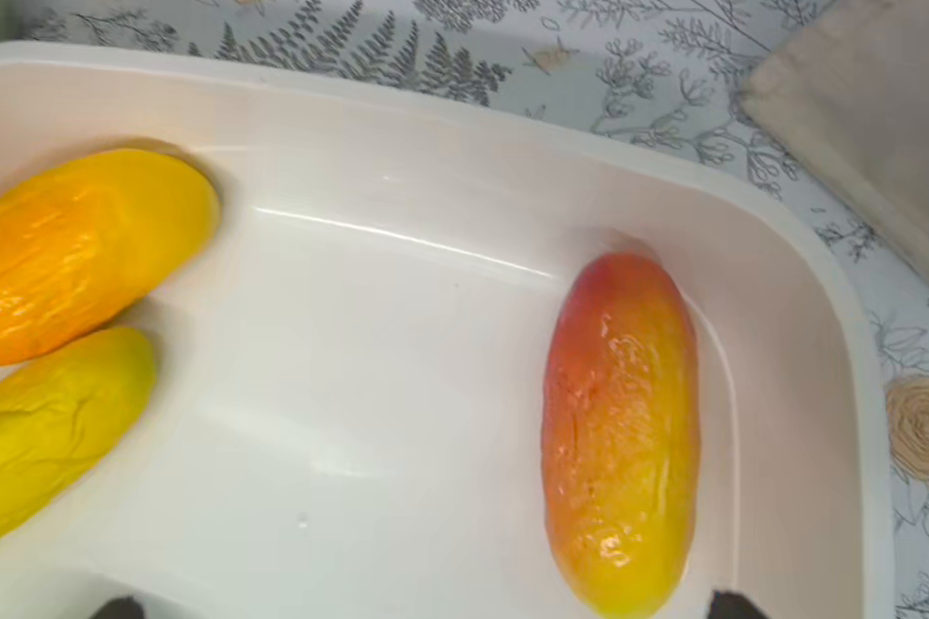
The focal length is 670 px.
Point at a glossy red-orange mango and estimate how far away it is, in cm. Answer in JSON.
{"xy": [620, 433], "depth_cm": 22.7}
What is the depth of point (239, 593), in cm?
26.7
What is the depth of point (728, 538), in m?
0.26
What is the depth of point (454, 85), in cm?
31.2
